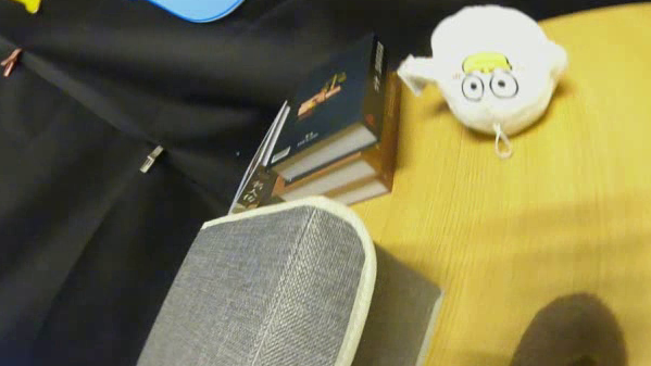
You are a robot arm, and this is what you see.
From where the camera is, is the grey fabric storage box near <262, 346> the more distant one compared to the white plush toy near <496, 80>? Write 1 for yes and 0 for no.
0

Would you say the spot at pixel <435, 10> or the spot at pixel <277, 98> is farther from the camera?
Farther: the spot at pixel <277, 98>

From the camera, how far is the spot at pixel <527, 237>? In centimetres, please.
It's roughly 28.4 cm from the lens.

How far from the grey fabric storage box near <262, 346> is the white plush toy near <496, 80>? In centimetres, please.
About 34.7 cm apart.

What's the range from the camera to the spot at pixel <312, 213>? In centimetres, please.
Depth: 22.0 cm.

